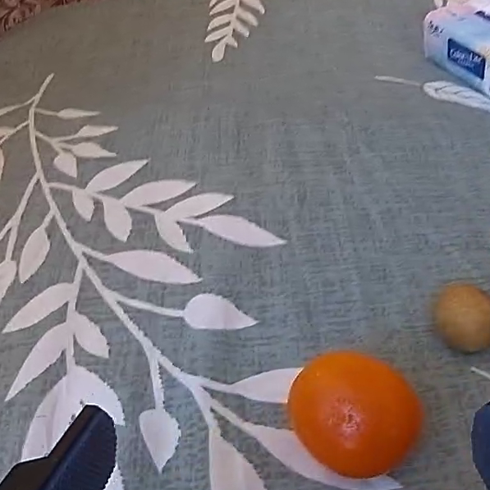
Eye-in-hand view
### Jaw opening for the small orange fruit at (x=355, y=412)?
Roughly 40 mm

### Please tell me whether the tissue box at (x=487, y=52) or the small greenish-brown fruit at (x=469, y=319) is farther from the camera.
The tissue box

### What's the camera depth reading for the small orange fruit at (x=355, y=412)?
Roughly 139 mm

